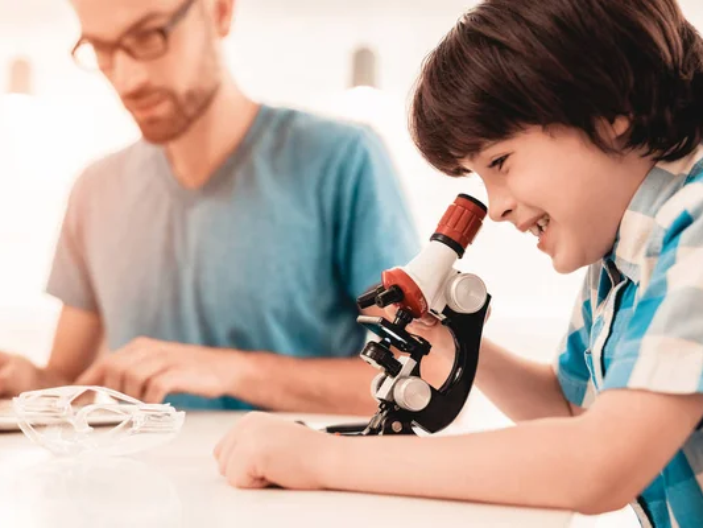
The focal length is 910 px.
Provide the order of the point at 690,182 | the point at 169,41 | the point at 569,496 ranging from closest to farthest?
the point at 569,496
the point at 690,182
the point at 169,41

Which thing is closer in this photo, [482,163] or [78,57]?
[482,163]

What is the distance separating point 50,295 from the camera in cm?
197

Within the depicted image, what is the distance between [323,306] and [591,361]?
2.61 feet

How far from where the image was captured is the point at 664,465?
0.80m

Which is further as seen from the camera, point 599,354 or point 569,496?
point 599,354

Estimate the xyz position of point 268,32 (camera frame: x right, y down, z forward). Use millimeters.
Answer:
(-182, -506, 1981)

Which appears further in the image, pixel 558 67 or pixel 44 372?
pixel 44 372

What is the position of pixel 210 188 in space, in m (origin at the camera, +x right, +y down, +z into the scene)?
(-0.29, -0.16, 1.86)

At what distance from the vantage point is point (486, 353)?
4.07 ft

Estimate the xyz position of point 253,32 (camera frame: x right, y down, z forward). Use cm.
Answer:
(-21, -50, 197)

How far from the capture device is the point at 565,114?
96 centimetres

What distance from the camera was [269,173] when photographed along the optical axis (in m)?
1.85

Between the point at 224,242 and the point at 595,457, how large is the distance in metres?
1.19

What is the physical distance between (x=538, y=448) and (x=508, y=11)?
19.2 inches

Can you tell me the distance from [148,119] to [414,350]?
116cm

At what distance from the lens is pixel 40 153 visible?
2.03m

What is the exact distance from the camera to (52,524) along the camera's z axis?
2.33ft

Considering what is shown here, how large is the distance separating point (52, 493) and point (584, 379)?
72 centimetres

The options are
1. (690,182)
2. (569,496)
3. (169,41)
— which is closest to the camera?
(569,496)

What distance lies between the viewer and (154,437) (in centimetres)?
101

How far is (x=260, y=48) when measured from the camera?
6.40 ft

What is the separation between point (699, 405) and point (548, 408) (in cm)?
47
